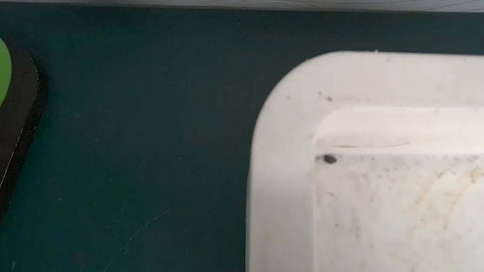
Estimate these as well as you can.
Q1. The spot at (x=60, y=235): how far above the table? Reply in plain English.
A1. Its height is 0 mm.

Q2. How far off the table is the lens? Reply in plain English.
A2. The camera is at 344 mm.

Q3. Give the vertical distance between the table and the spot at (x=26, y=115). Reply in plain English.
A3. Its height is 18 mm.

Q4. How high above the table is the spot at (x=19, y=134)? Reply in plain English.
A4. Its height is 17 mm.

